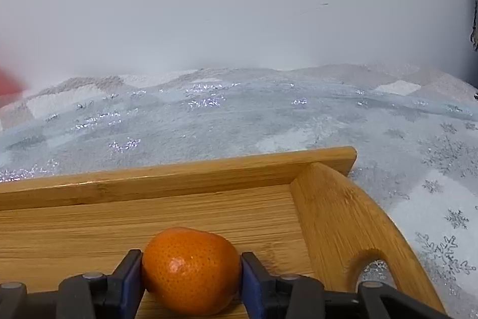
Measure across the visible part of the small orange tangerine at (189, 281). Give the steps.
Actual span ≈ 3.1 cm
Edges: (185, 315), (196, 230)
Span in the image = √((196 - 185)² + (315 - 230)²) = 86 px
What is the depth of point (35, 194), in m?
0.233
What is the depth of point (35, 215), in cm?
23.2
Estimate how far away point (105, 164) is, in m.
0.291
